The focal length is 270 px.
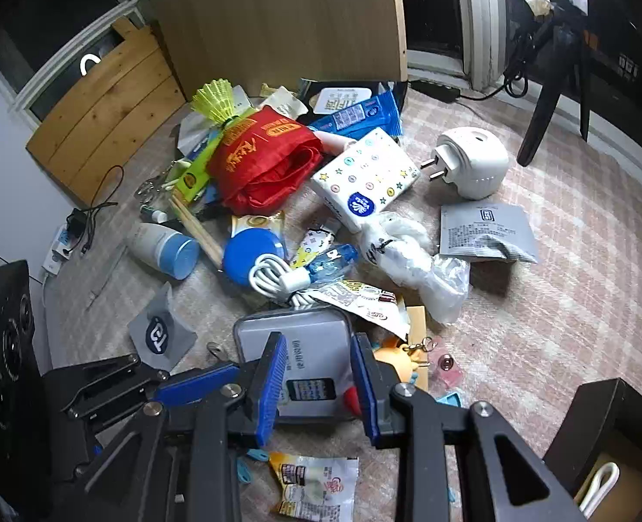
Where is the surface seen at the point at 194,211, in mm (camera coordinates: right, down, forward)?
(-145, -58, 281)

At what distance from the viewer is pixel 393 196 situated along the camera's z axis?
193 mm

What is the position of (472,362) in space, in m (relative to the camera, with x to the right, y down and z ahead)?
(0.098, 0.064, 0.142)

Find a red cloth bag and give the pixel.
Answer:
[264,167]

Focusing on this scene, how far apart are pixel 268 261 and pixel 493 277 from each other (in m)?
0.161

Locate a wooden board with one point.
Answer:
[282, 28]

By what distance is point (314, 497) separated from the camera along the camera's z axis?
119 mm

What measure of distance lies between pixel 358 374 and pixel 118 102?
2.357 feet

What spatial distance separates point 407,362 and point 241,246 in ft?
0.485

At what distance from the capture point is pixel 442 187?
20.7 centimetres

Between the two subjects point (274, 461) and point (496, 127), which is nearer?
point (274, 461)

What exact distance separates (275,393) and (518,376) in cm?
15.3

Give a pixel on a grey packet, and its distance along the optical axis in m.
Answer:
(485,233), 0.149 m

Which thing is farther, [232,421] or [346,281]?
[346,281]

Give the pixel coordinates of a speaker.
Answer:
[4, 371]

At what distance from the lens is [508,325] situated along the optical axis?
0.144 metres

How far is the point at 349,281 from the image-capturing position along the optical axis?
0.179 meters

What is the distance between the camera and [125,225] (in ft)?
1.111

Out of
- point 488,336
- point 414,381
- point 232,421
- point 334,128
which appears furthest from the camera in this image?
point 334,128

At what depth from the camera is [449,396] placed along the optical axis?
0.441 feet

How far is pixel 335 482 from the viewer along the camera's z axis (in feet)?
0.406
